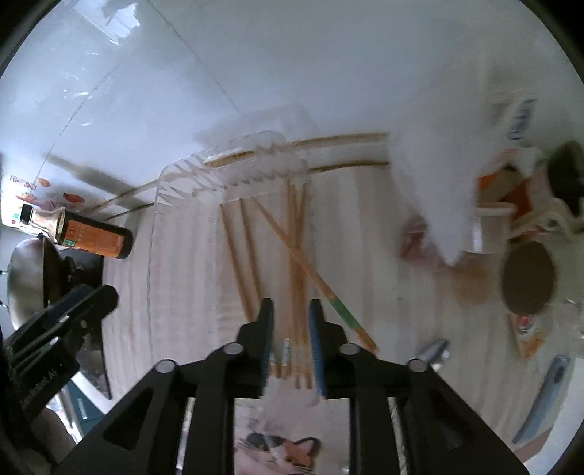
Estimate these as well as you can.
Of the surface at (457, 126) and the surface at (307, 257), the camera is closer to the surface at (457, 126).
Of the surface at (233, 197) and the surface at (325, 89), the camera is closer to the surface at (325, 89).
Of the surface at (248, 171) and the surface at (439, 332), the camera is closer to the surface at (439, 332).
